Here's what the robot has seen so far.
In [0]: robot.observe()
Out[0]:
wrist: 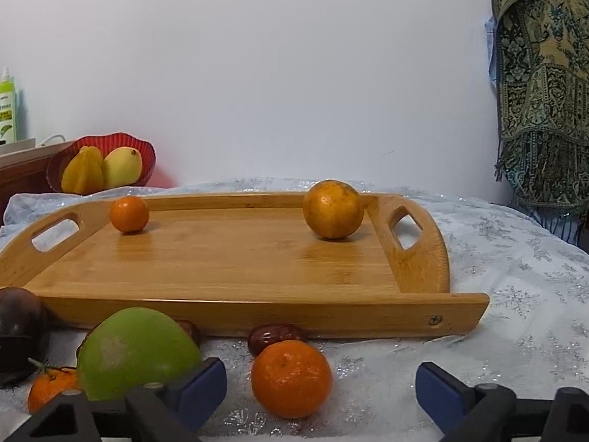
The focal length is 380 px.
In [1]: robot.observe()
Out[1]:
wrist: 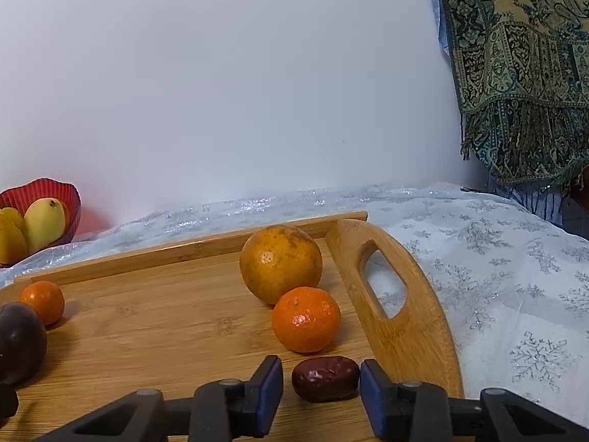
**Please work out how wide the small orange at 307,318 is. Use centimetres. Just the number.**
3.6

